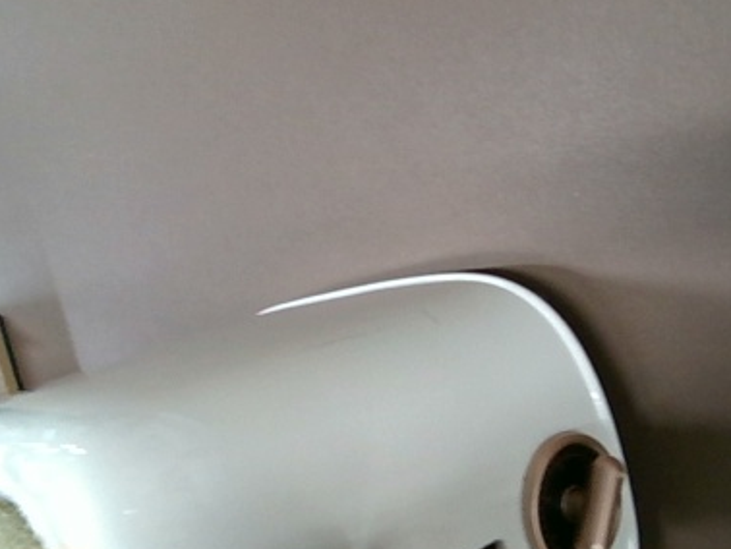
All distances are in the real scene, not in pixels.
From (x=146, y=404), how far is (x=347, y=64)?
17.6cm

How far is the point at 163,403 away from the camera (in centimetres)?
17.3

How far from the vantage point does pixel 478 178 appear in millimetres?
259

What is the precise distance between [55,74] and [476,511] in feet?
1.645

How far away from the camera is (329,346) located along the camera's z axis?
0.199 meters

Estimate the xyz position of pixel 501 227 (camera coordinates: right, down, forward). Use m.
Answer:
(0.047, -0.016, 0.255)

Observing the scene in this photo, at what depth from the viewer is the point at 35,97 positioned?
61.2 cm

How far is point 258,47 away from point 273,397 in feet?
0.719

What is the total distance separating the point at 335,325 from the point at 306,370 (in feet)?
0.095

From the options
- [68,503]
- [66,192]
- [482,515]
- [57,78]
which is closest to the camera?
[68,503]

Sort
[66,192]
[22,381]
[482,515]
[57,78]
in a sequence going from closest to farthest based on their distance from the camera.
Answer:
[482,515], [57,78], [66,192], [22,381]

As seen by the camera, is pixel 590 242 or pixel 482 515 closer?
pixel 482 515

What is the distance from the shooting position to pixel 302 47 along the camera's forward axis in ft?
1.060

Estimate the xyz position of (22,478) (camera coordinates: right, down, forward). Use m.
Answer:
(-0.081, 0.048, 0.176)

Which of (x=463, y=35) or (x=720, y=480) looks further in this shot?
(x=463, y=35)

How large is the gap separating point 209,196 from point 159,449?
276 millimetres

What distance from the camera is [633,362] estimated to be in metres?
0.223

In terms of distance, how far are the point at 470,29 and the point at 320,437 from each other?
14.8cm

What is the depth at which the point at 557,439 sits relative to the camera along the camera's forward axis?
0.655 feet

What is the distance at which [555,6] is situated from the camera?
221 millimetres

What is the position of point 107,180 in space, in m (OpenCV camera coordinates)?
(-0.180, -0.065, 0.536)

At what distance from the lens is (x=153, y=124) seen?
1.491 ft

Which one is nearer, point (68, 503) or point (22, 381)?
point (68, 503)
